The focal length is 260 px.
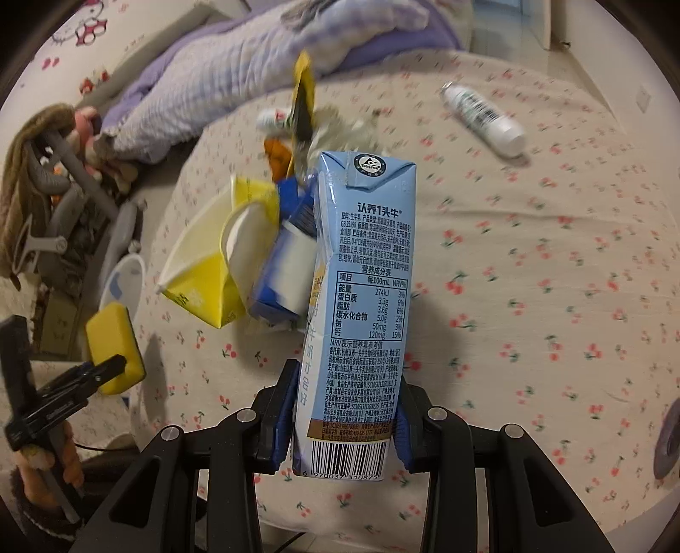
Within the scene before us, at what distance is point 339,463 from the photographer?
7.8cm

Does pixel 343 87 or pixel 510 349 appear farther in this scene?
pixel 343 87

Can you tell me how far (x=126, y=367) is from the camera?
0.186 metres

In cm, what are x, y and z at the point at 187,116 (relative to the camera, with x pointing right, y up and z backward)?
(-43.9, 52.1, -51.2)

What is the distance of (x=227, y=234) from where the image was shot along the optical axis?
0.143m

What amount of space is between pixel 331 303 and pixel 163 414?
27.3 centimetres

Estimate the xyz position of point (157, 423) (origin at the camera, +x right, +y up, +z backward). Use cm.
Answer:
(-21.3, -14.2, -22.2)

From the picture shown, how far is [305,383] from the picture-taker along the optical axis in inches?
3.26

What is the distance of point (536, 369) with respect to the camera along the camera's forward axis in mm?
141

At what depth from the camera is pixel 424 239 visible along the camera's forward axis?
0.627ft

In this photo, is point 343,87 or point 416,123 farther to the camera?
point 343,87

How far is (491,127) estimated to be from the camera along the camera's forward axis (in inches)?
6.90

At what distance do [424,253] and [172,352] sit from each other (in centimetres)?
26.9

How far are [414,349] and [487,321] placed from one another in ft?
0.182

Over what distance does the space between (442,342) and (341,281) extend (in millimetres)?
116

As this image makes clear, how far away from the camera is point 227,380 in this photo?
207 mm

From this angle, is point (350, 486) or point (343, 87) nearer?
point (350, 486)

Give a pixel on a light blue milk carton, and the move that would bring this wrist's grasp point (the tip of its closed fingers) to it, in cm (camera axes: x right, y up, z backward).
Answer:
[361,306], offset (0.5, 3.4, 5.0)

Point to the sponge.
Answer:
[113, 340]
